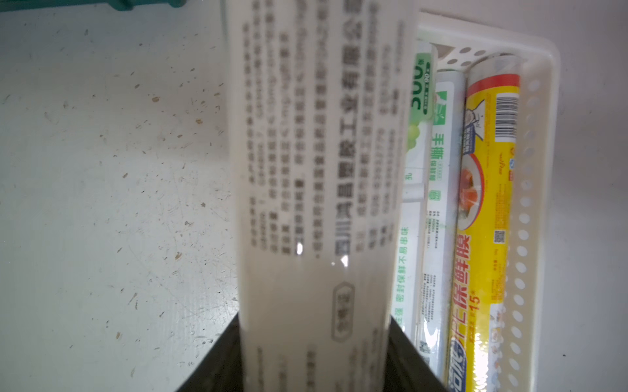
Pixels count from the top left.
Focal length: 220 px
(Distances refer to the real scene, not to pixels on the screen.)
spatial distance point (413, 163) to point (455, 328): 167 mm.
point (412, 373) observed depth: 61 mm.
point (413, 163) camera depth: 180 mm.
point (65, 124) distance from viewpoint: 209 mm.
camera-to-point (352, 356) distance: 64 mm.
